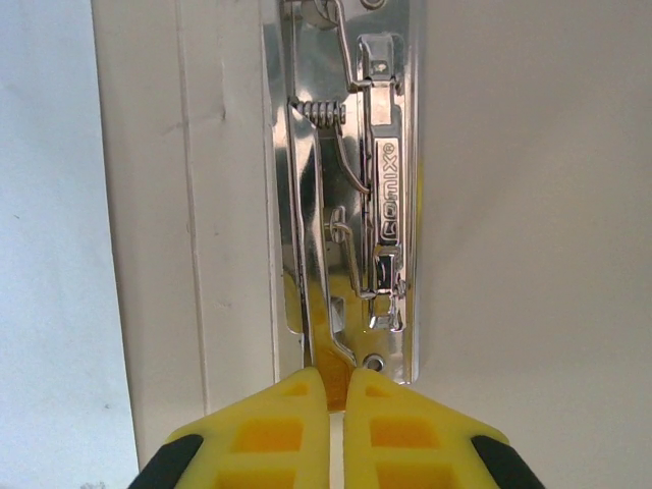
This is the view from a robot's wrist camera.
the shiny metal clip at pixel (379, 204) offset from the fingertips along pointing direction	1.5 centimetres
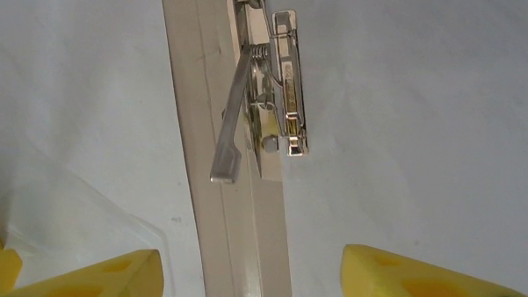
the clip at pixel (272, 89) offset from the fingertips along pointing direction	9.8 centimetres
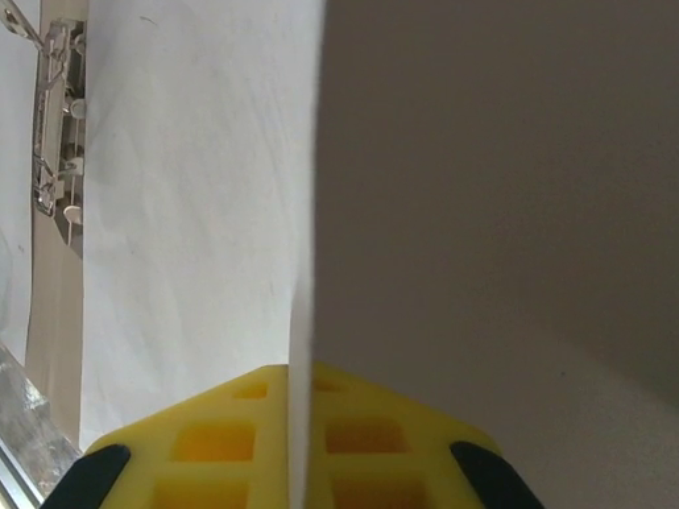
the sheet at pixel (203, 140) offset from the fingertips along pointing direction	9.3 centimetres
